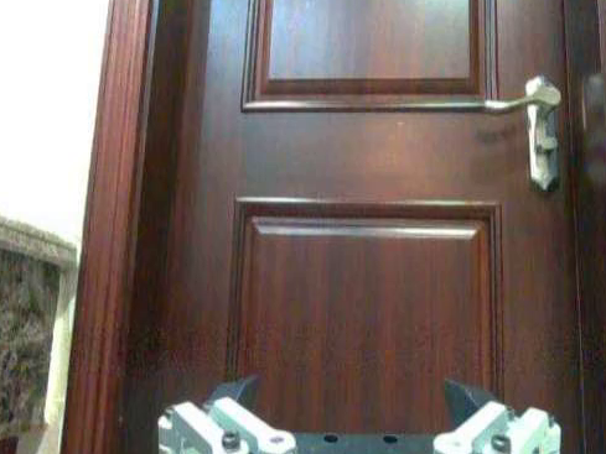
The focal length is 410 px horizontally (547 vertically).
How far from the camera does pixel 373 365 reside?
0.65 metres

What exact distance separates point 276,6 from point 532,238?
1.853 feet

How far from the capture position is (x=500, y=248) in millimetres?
648

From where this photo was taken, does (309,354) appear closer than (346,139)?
Yes

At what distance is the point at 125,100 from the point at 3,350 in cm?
32.0

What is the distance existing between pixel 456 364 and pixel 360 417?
170 mm

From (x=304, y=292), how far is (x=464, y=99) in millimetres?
382

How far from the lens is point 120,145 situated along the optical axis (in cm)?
66.0

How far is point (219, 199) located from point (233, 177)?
0.04 metres

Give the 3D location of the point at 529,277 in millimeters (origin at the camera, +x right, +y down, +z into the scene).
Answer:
(374, 62, 632)

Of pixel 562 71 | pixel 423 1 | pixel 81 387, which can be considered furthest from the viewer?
pixel 423 1

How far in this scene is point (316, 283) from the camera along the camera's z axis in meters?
0.69

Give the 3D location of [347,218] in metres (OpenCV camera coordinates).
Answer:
(0.080, -0.011, 0.700)

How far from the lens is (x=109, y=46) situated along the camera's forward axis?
694 millimetres

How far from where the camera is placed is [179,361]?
69.8 centimetres

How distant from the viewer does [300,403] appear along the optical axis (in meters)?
0.66

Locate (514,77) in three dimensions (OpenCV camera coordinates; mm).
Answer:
(377, -200, 696)

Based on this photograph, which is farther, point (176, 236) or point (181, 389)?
point (176, 236)

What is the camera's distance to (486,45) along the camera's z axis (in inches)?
28.18

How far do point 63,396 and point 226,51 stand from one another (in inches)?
20.57

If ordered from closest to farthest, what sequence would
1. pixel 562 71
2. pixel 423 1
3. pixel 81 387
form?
pixel 81 387 < pixel 562 71 < pixel 423 1

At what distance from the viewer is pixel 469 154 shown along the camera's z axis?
0.69 meters

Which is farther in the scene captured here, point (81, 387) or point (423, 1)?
point (423, 1)
